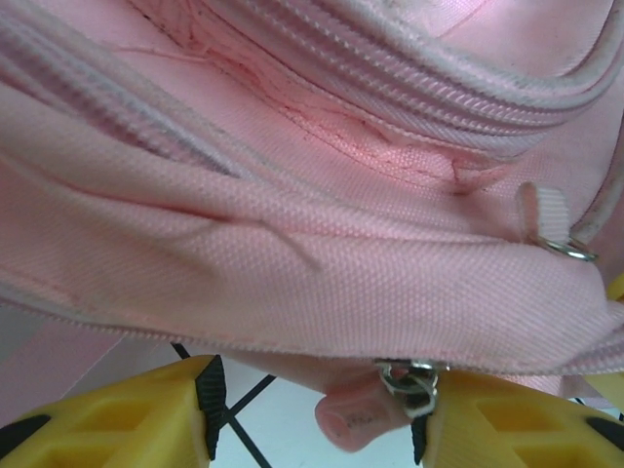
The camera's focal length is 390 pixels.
### Find the distance between the spot at pixel column 554, row 299 and the camera. Use a full sentence.
The range from the camera to the spot at pixel column 554, row 299 is 64 mm.

### What is the depth value of the spot at pixel column 148, row 294? Use a full sentence.
Relative to the camera, the spot at pixel column 148, row 294 sits at a depth of 59 mm.

### Range to the spot at pixel column 301, row 424? Use a full sentence.
The scene depth at the spot at pixel column 301, row 424 is 192 mm.

### Which object, the spot at pixel column 291, row 313 or the spot at pixel column 350, row 411, has more distance to the camera? Use a full sentence.
Checking the spot at pixel column 291, row 313 against the spot at pixel column 350, row 411, the farther from the camera turns out to be the spot at pixel column 350, row 411.

### the spot at pixel column 455, row 356 further than 80 mm from cam
Return a boolean.
False

### Tell me the distance from the viewpoint to the spot at pixel column 34, row 279. Use a full sentence.
The camera sees the spot at pixel column 34, row 279 at a depth of 58 mm.

